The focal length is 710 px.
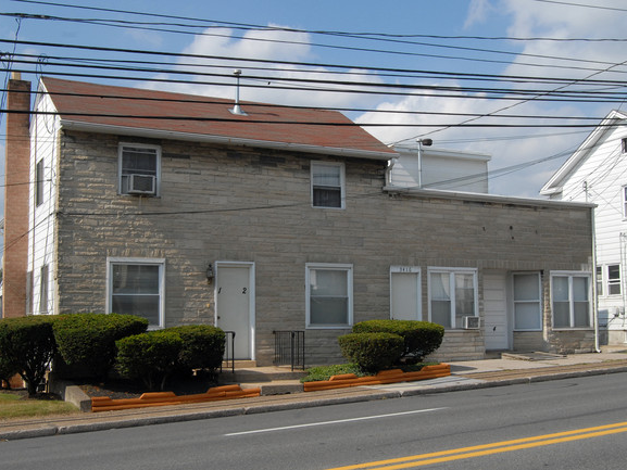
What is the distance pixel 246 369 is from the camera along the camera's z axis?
16.7 metres

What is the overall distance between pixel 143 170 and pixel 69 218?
2.05 metres

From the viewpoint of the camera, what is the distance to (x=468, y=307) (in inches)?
794

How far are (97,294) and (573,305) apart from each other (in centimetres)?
1394

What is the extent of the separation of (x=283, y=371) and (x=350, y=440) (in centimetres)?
757

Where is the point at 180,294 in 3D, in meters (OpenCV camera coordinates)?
(-3.09, 1.39, 16.68)

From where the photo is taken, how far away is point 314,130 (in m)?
20.5

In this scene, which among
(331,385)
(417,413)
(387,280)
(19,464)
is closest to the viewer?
(19,464)

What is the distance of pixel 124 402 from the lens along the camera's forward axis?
1305 centimetres

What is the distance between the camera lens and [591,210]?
2238cm

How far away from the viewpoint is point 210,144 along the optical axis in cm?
1737

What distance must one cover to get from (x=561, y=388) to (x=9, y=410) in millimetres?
10459

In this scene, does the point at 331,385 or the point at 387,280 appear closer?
the point at 331,385

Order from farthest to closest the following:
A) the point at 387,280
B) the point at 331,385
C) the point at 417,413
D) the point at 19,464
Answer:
the point at 387,280
the point at 331,385
the point at 417,413
the point at 19,464

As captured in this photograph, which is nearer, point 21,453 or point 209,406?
point 21,453

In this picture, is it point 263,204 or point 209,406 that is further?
point 263,204

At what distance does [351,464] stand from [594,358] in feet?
47.0

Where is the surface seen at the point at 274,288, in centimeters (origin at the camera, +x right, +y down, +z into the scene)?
(-97, 132, 1767)

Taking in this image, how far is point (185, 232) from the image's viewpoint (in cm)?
1689

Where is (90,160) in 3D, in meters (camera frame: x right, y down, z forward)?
(-5.05, -1.70, 16.20)

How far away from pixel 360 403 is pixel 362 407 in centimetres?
82

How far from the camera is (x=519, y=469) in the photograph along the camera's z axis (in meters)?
7.08

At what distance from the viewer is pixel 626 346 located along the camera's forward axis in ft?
87.6
